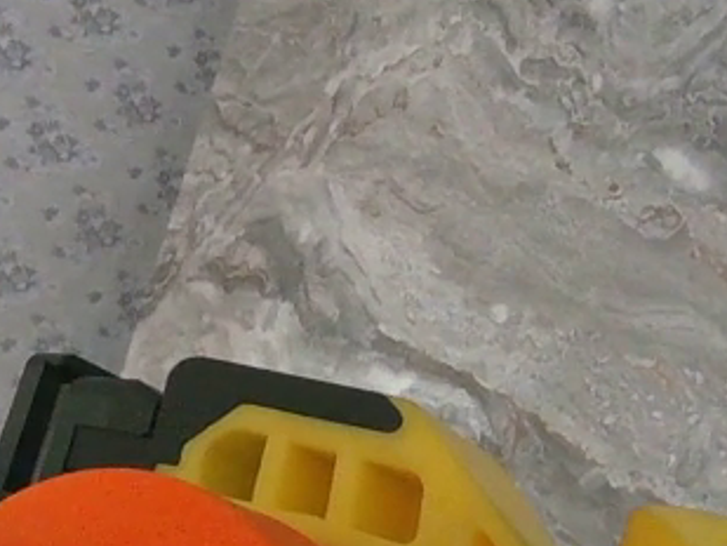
Range to point <474, 431>? (in cm) Digits only.
Answer: 48.4
Point <74, 1> or point <410, 191>, which one's closer?
Answer: point <410, 191>
Work out how far point <443, 224> is from point <683, 142>. (in cm) Digits only.
Answer: 14.2
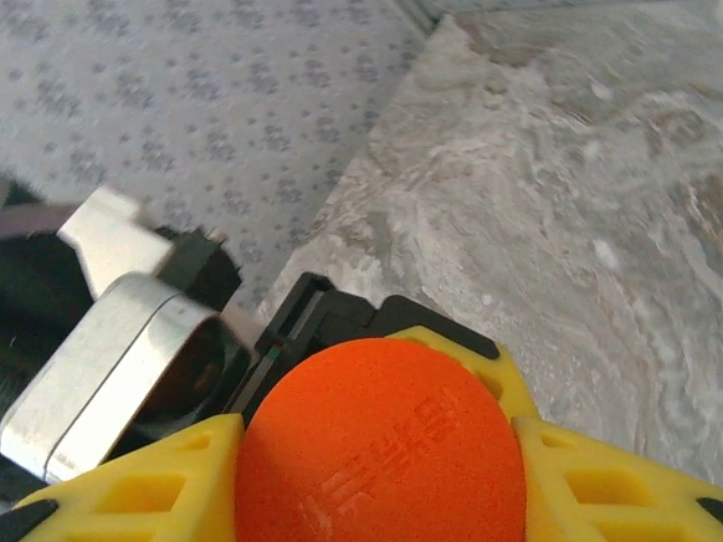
Range to point <22, 138>? (in cm) Digits only.
Answer: 58.5
Point <667, 19> or point <150, 484>, which one's closer?
Answer: point <150, 484>
Work out how far point <695, 182> is from point <411, 512>. (in cm) Digits only.
Answer: 40.7
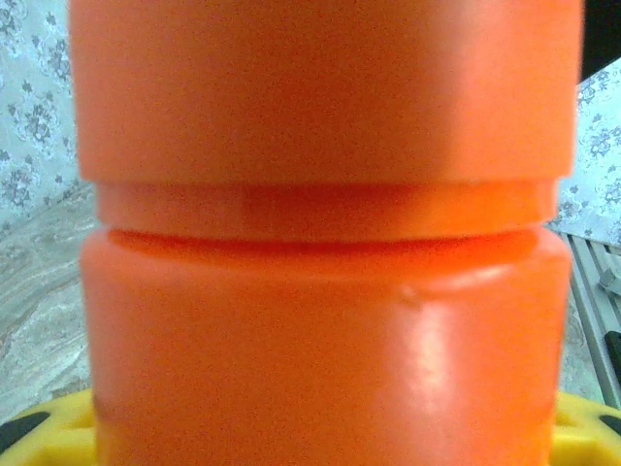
Range to point <67, 55>? (in cm) Digits only.
Answer: 49.2
Point <282, 216> or point <75, 168>, which one's closer?
Answer: point <282, 216>
Work out how far point <282, 216> is from point <112, 188>. (in cm) Digits only.
Answer: 2.8
